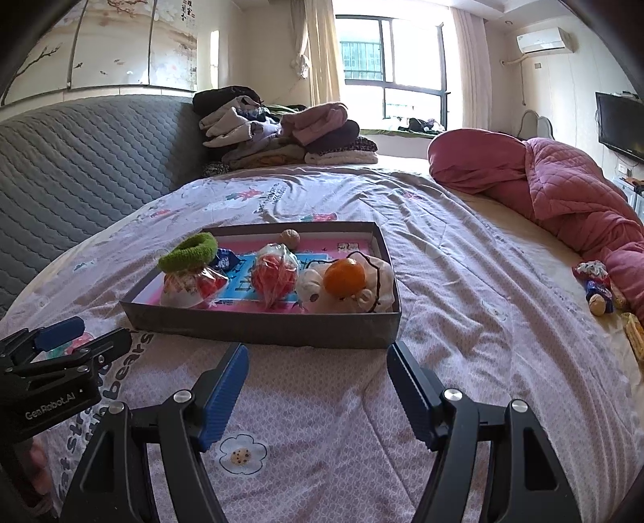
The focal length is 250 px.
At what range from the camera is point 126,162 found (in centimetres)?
68.3

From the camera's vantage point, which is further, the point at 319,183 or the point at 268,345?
the point at 319,183

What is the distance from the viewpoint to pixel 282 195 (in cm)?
61.5

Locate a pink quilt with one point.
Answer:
(564, 201)

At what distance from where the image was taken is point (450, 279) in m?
0.271

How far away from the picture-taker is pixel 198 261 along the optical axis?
22.4 cm

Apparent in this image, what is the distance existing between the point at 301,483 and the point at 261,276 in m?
0.178

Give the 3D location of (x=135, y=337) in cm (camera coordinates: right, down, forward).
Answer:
(-20.3, 6.1, 21.3)

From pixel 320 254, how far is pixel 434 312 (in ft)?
0.593

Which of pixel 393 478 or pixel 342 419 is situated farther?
pixel 342 419

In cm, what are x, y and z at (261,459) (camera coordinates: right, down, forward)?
(-3.7, 11.1, 12.3)

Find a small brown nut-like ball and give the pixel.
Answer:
(290, 238)

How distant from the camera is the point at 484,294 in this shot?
24.0 centimetres

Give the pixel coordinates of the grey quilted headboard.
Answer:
(81, 161)

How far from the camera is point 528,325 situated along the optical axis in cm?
19.4

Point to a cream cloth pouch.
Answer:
[376, 290]

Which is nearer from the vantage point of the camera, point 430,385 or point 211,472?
point 430,385

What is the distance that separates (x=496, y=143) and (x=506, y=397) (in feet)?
2.718

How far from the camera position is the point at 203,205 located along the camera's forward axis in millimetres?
599

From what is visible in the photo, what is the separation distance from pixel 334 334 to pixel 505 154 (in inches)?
32.48

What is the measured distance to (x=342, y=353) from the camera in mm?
198
